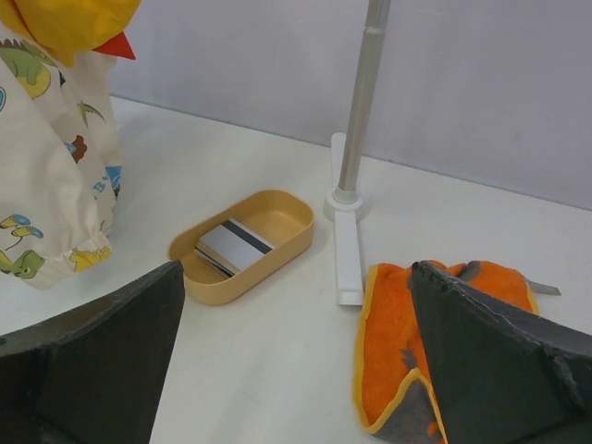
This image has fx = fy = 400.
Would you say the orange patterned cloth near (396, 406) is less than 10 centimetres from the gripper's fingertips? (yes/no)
No.
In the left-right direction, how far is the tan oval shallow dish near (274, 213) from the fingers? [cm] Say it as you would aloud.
Left: four centimetres.
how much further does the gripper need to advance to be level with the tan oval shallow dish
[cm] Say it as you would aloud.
Twenty-nine centimetres.
